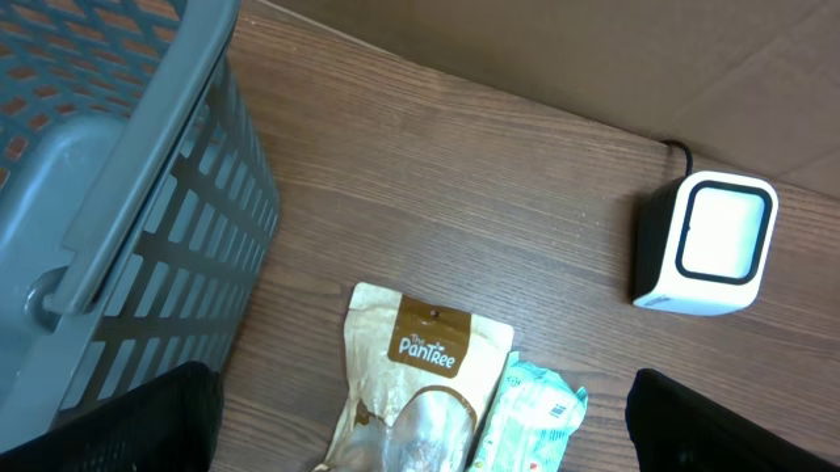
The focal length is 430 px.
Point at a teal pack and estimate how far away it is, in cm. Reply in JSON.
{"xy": [538, 411], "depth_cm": 37.3}
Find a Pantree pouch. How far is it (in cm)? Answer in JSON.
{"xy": [427, 349], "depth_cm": 36.8}
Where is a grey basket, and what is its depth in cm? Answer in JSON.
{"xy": [141, 201], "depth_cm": 15.0}
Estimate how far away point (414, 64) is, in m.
0.46
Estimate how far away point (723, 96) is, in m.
0.38
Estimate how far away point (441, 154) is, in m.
0.44
